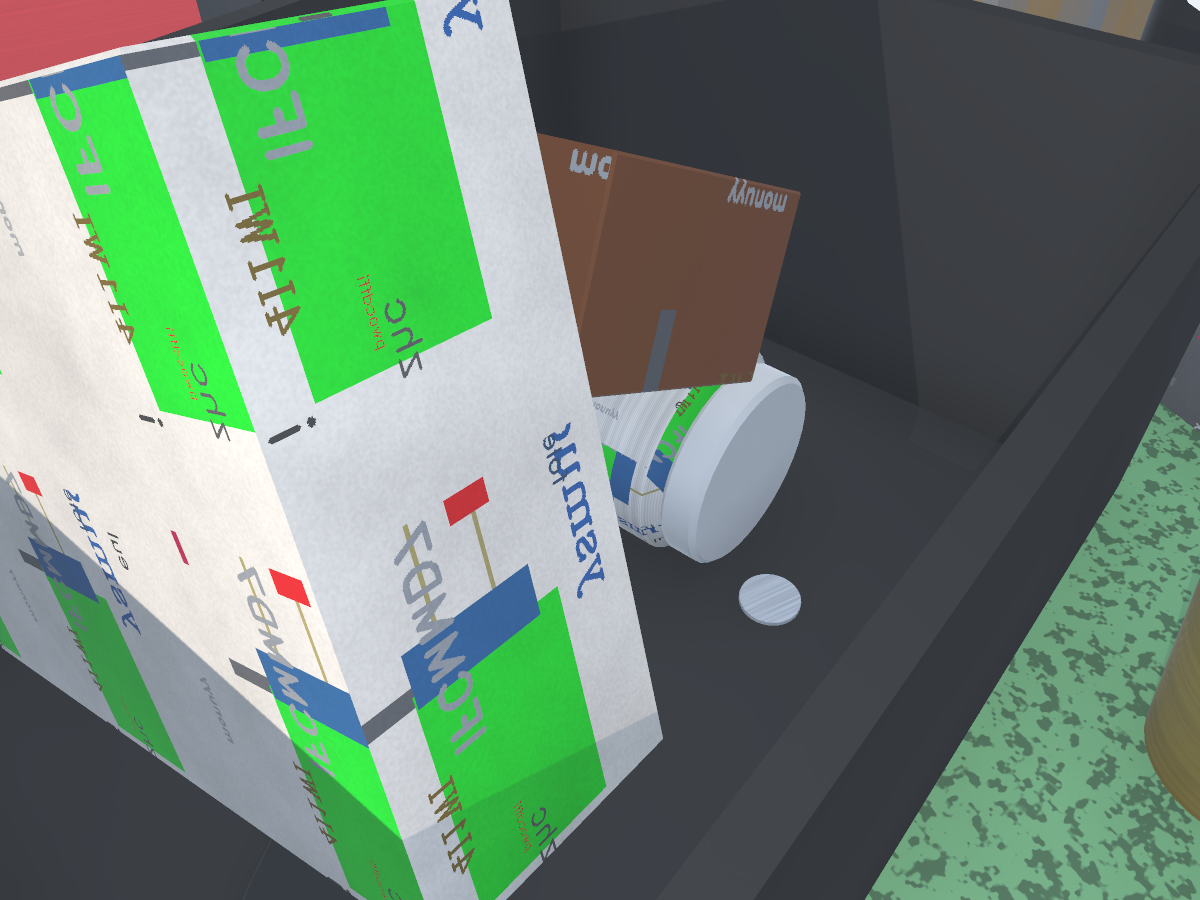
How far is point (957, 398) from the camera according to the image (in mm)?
433

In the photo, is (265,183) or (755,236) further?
(755,236)

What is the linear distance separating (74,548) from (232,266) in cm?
11.4

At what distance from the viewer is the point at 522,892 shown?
29.3 cm

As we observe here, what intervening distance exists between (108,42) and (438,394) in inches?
66.11

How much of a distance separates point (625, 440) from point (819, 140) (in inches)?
6.31

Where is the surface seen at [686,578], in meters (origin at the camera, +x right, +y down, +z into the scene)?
(0.032, 0.048, 0.378)

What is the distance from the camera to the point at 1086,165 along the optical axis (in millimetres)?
347

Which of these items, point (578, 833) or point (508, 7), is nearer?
point (508, 7)

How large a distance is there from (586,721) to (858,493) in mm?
242

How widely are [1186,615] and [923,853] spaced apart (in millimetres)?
106

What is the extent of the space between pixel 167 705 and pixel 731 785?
6.86 inches

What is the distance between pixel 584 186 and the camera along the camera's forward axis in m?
0.230

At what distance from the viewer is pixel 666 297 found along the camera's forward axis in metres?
0.260

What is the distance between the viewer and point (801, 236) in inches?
17.31

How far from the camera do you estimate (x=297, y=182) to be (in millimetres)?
134

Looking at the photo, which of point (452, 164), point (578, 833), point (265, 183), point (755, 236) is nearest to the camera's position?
point (265, 183)

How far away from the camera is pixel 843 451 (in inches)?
16.85

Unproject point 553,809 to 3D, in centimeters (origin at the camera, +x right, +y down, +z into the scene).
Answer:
(-0.9, 6.8, 19.1)

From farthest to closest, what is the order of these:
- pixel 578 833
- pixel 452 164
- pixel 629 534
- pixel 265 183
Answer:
pixel 629 534, pixel 578 833, pixel 452 164, pixel 265 183

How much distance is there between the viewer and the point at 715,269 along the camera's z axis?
0.274 meters

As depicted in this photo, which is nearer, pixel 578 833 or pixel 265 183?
pixel 265 183

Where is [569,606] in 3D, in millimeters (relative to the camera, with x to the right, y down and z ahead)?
(-6, 29, 187)
